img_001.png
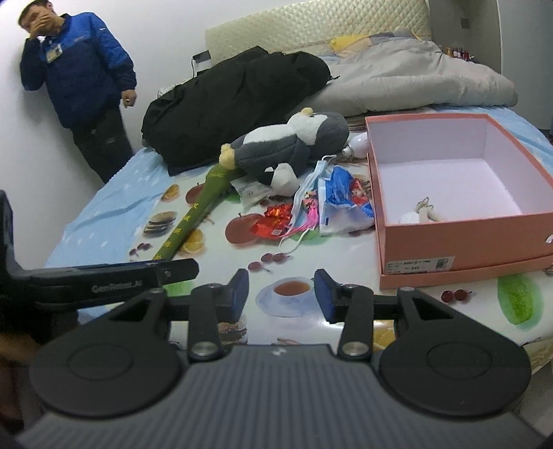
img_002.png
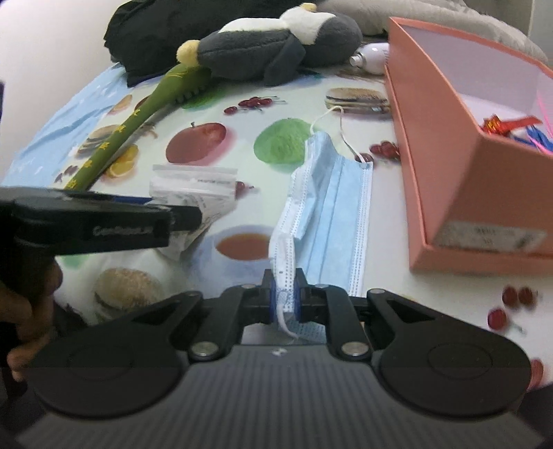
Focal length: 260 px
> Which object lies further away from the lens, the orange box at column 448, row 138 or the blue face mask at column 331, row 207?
The blue face mask
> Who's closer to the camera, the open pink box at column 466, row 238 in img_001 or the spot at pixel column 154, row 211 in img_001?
The open pink box at column 466, row 238 in img_001
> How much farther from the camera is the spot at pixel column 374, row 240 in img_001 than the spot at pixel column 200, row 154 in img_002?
10.9 cm
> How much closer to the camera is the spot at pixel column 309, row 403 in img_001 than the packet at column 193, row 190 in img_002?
17.1 cm
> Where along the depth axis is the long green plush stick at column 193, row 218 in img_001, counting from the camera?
53.6 cm
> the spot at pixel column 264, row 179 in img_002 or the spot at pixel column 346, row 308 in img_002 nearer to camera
The spot at pixel column 346, row 308 in img_002
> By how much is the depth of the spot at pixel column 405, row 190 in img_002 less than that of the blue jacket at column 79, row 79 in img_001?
67.7 cm
